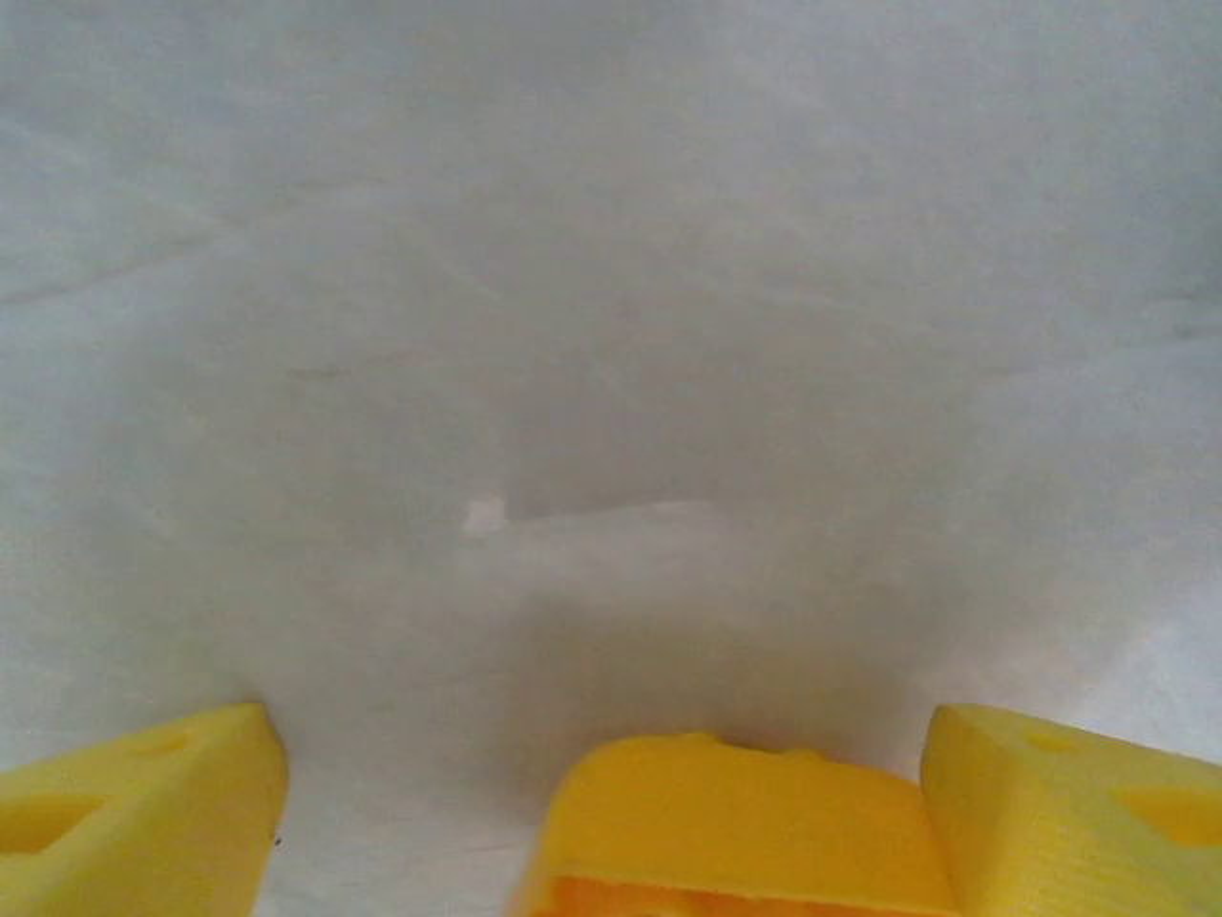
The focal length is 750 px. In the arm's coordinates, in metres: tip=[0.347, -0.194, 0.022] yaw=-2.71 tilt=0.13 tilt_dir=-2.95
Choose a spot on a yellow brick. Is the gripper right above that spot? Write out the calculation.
Yellow brick: at (736, 828)
Going straight down, the gripper lands at: (606, 744)
Gap right in the image ≈ 0.013 m
Gap up in the image ≈ -0.002 m
Image right, in the arm's axes = (cos(yaw), sin(yaw)) = (cos(-2.71), sin(-2.71)) = (-0.908, -0.418)
Image up, in the arm's axes = (-sin(yaw), cos(yaw)) = (0.418, -0.908)
Move = gap right * image right + gap up * image up = 0.013 * (-0.908, -0.418) + (-0.002) * (0.418, -0.908) = (-0.013, -0.004) m
Target = tip + move = (0.347, -0.194) + (-0.013, -0.004) = (0.334, -0.198) m
Distance to move = sqrt((-0.013)^2 + (-0.004)^2) = 0.014 m
Lined up (within 0.02 m)? 0.014 < 0.02, so yes
